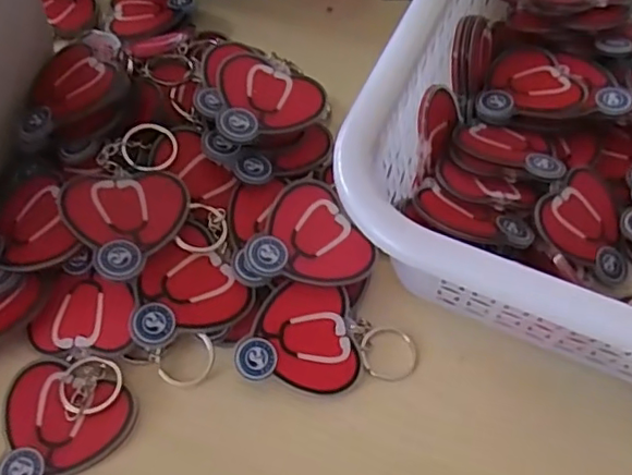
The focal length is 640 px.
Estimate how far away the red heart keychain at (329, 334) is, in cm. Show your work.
Endpoints: (253, 323), (418, 359)
Physical size ~ 7.2 cm
Size in pixels = sqrt((418 - 253)**2 + (359 - 323)**2) = 169 px
Depth = focal length * physical size / size in pixels = 640 * 7.2 / 169 = 27.3 cm
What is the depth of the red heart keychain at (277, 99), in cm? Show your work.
Endpoints: (221, 96), (326, 96)
Physical size ~ 4.9 cm
Size in pixels = 326 - 221 = 105 px
Depth = focal length * physical size / size in pixels = 640 * 4.9 / 105 = 29.9 cm
